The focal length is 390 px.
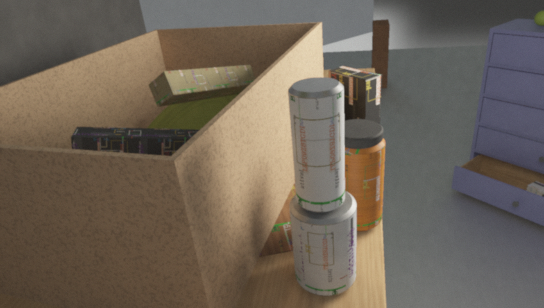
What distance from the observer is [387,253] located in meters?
1.724

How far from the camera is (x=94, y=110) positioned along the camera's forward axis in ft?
2.479

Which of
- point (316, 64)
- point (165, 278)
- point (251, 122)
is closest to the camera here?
point (165, 278)

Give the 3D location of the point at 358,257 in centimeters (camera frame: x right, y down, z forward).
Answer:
(11.2, 13.4, 50.6)

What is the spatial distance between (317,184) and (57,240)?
279mm

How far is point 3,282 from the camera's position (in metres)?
0.493

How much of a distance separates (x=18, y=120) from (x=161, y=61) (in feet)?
1.330

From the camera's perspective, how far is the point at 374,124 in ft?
1.684

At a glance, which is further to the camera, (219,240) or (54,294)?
(54,294)

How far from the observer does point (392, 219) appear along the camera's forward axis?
6.343 ft

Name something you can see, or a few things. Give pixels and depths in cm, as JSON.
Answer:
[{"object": "box", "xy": [200, 84], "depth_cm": 59.0}, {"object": "jar", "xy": [365, 170], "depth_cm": 49.6}, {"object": "can", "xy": [324, 247], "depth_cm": 41.7}]

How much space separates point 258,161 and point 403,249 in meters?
1.435

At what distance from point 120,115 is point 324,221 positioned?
0.583 metres

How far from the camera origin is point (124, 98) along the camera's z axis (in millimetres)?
835

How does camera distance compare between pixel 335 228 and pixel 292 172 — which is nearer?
pixel 335 228

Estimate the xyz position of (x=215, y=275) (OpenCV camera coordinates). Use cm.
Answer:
(-5.8, 12.3, 39.7)

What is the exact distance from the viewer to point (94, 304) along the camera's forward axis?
17.76 inches

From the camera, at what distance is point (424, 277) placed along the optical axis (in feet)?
5.202
